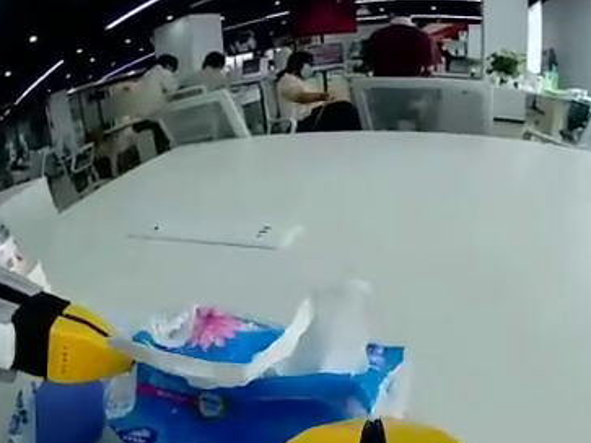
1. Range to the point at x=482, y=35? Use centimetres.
Around 390cm
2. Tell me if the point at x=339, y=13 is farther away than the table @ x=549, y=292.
Yes
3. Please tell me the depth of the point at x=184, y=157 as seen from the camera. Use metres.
Around 0.98m
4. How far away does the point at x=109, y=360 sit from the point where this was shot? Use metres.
Around 0.15m
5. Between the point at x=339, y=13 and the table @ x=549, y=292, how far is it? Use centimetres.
Around 336cm
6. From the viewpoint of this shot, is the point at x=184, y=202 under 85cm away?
Yes
